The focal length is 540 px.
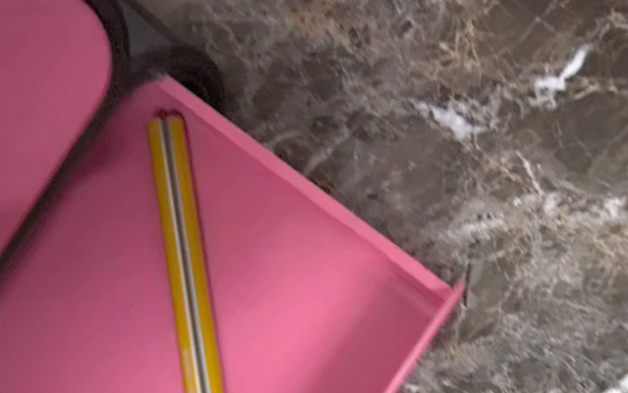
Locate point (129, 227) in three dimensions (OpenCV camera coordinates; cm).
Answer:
(-7.5, 1.5, 26.2)

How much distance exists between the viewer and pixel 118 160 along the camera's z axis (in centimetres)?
26.8

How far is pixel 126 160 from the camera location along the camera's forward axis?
26.7cm

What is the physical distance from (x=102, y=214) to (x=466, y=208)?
157 mm

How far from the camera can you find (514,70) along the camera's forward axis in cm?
22.3

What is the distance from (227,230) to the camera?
248 mm

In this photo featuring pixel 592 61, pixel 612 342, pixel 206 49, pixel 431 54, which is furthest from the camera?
pixel 206 49

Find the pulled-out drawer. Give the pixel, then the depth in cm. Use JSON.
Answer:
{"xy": [83, 386], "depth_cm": 26.0}

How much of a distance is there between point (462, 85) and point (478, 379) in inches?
4.65

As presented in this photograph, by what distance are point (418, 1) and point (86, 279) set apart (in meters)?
0.183

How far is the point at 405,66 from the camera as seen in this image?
0.794 ft

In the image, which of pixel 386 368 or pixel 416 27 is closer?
pixel 386 368

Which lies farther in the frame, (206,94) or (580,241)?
(206,94)

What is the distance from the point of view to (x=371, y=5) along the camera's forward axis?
25.2 cm

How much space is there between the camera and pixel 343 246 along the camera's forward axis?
23.0 centimetres

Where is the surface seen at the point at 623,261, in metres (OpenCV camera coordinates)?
(0.124, 0.023, 0.193)

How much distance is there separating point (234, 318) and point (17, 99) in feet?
0.346

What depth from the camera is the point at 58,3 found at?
0.581 ft
